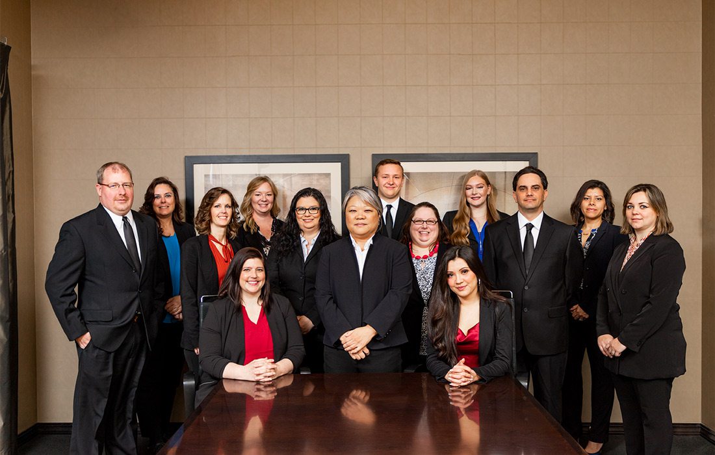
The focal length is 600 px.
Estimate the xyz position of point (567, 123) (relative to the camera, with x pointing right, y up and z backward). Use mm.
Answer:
(1546, 762, -4398)

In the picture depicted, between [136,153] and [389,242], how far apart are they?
226cm

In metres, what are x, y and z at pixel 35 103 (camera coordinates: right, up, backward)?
(-2.36, 0.91, -4.38)

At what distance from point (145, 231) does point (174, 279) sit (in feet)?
1.87

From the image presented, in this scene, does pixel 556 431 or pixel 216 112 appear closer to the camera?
pixel 556 431

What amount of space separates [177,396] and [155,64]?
8.10 ft

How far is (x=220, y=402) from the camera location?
7.54 ft

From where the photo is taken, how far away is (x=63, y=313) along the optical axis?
320 centimetres

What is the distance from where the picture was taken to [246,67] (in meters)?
4.42

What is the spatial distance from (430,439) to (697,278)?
11.1 ft

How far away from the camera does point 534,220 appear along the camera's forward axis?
3.50m

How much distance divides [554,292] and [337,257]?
125 centimetres

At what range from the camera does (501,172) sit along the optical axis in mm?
4367

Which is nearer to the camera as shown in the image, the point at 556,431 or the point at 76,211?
the point at 556,431

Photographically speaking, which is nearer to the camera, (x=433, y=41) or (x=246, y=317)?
(x=246, y=317)

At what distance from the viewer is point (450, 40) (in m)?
4.39

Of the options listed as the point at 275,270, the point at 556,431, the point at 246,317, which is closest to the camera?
the point at 556,431

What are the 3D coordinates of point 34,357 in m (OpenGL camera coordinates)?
(-2.37, -0.96, -4.40)

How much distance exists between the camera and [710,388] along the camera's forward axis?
4.23m

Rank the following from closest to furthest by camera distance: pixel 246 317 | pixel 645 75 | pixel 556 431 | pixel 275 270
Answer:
pixel 556 431, pixel 246 317, pixel 275 270, pixel 645 75

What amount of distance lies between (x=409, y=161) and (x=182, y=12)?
78.9 inches

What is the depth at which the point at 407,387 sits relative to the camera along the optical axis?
8.09 feet

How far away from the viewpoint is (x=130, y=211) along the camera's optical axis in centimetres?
346
